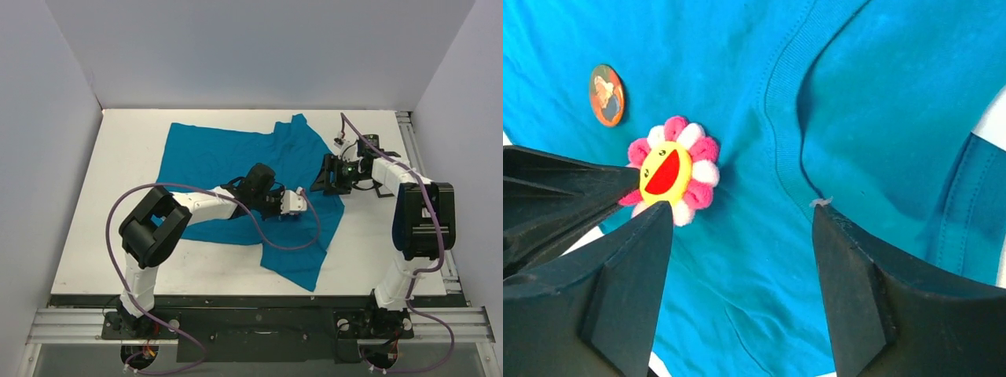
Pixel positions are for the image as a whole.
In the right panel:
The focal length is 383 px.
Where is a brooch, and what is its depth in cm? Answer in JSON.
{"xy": [674, 170], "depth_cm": 21.9}
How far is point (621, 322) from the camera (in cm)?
8.9
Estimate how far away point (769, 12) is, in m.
0.174
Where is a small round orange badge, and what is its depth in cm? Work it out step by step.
Location: (606, 93)
Edge pixels: (607, 64), (607, 127)
Apparent size = 127 - 64 = 63 px
Physical size ≈ 4.3 cm
Distance = focal length · physical size / apparent size = 383 · 4.3 / 63 = 26.1 cm
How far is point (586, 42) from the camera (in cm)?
26.9
